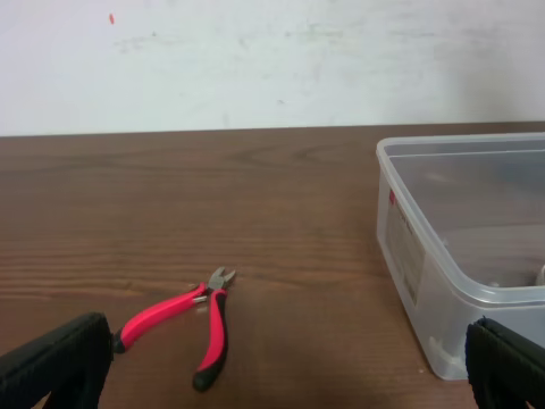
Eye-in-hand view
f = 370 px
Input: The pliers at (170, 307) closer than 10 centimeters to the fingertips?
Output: no
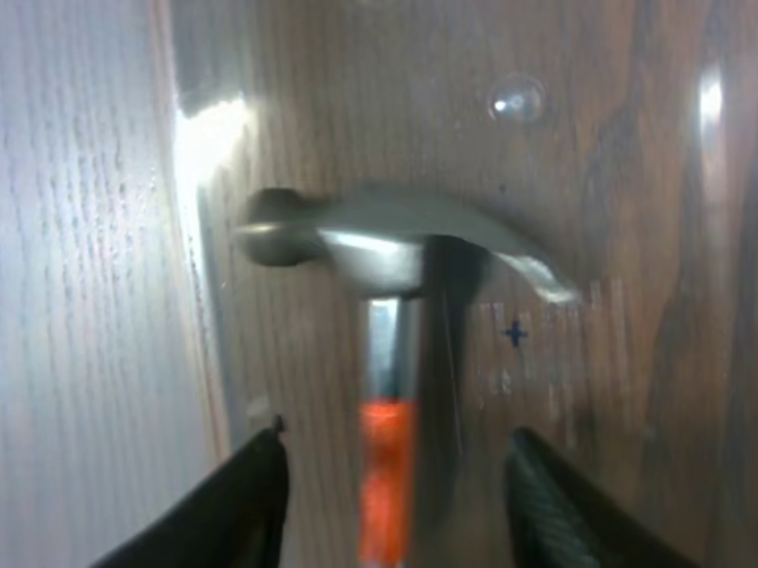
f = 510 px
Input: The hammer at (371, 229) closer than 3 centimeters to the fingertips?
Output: no
